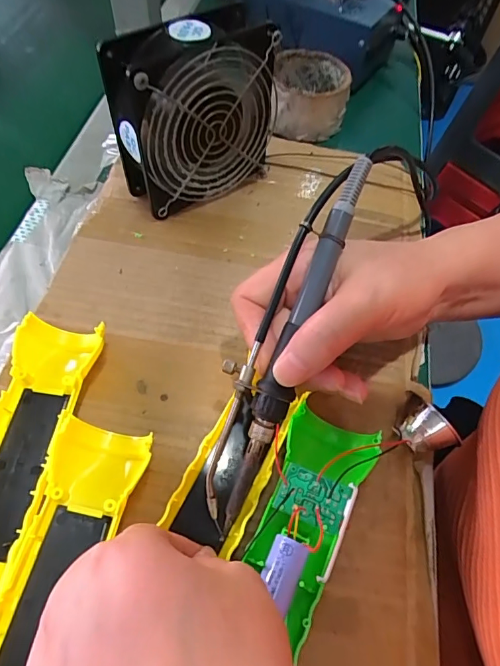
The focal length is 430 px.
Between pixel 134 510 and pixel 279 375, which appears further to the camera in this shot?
pixel 134 510

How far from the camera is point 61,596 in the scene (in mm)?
143

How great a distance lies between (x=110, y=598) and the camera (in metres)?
0.134

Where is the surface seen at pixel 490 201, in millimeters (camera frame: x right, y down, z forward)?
(656, -358, 1181)

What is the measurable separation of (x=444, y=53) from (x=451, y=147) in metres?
0.683

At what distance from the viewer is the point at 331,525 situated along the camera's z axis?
221mm

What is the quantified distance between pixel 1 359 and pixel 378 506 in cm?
26.3

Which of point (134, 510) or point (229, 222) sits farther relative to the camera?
point (229, 222)

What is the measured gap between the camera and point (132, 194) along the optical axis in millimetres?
381

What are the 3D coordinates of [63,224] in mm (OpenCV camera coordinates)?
(-156, -91, 368)

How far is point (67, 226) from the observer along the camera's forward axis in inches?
14.43

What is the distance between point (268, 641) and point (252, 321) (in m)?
0.150

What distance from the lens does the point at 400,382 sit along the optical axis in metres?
0.300

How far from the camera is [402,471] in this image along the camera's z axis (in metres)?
0.264

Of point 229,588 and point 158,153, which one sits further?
point 158,153

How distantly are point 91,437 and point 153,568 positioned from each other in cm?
12.7

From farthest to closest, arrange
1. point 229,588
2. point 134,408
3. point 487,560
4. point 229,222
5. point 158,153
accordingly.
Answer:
point 229,222 > point 158,153 > point 134,408 > point 487,560 > point 229,588

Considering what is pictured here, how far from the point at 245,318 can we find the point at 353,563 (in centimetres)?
15.0

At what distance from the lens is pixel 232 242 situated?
359 mm

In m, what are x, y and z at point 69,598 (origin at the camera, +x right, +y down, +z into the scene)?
(-0.059, 0.087, 0.140)

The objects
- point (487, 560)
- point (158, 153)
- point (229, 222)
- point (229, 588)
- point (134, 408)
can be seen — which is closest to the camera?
point (229, 588)

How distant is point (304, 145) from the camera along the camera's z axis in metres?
0.429

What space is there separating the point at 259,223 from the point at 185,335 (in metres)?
0.127
